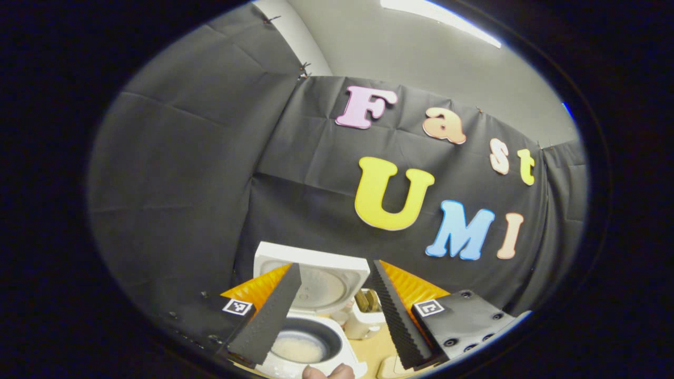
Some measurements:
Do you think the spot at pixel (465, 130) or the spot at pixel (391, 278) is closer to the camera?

spot at pixel (391, 278)

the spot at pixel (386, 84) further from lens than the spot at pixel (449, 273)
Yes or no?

yes

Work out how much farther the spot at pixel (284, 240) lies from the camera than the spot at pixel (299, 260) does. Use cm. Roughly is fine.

51

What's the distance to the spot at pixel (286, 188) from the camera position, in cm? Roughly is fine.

86

